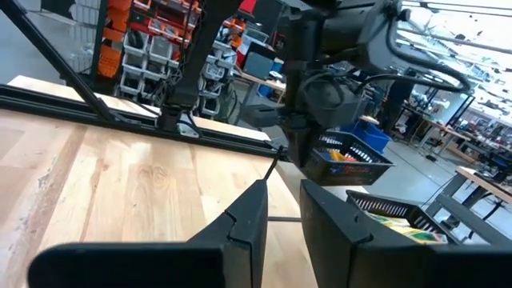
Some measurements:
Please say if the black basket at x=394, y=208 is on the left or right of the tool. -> Right, no doubt.
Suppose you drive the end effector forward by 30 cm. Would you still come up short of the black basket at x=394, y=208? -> No
